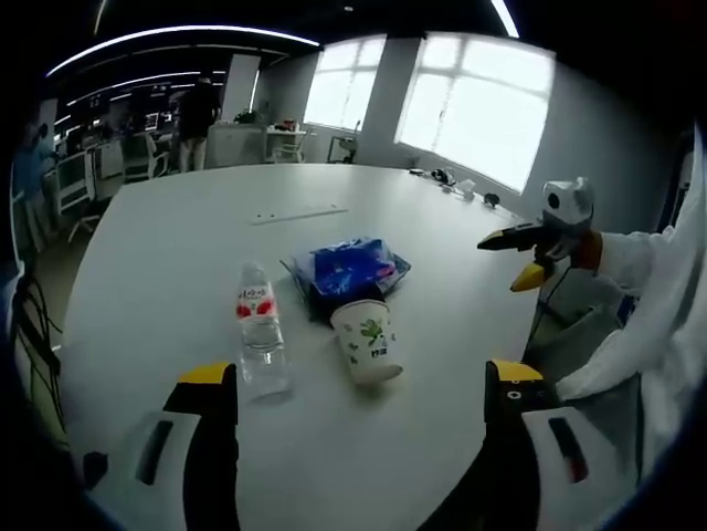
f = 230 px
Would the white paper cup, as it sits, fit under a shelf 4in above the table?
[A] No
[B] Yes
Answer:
B
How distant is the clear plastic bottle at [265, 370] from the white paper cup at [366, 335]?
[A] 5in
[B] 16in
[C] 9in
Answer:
A
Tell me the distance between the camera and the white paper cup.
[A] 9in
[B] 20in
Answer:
A
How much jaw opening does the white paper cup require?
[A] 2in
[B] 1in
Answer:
A
